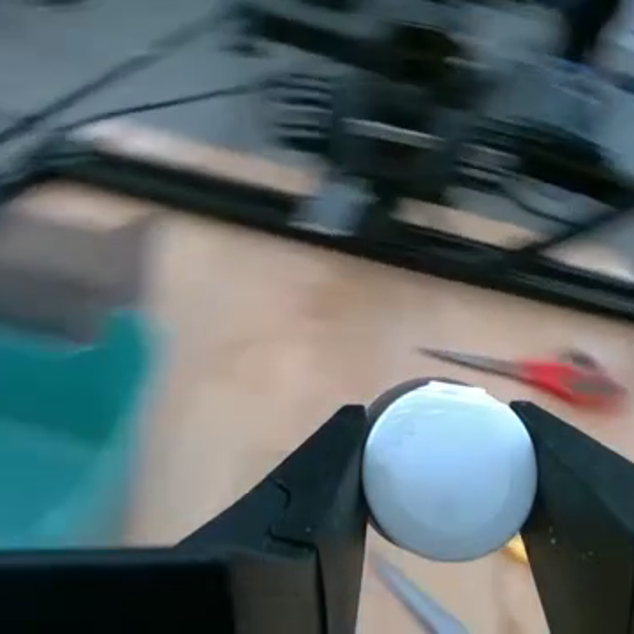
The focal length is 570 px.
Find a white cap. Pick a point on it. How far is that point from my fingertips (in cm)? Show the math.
Where the fingertips would meet: pixel (432, 423), depth ≈ 11.0 cm
White cap: pixel (449, 471), depth ≈ 8.6 cm
Forward = object depth − fingertip depth = 8.6 − 11.0 = -2.4 cm
Right of the fingertips ≈ 0.0 cm
Down from the fingertips ≈ 0.3 cm
Distance = √(forward² + right² + down²) = √((-2.4)² + 0.0² + 0.3²) = 2.4 cm
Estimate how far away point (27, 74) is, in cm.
275.7
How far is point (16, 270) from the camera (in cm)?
48.4
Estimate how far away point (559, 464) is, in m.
0.080
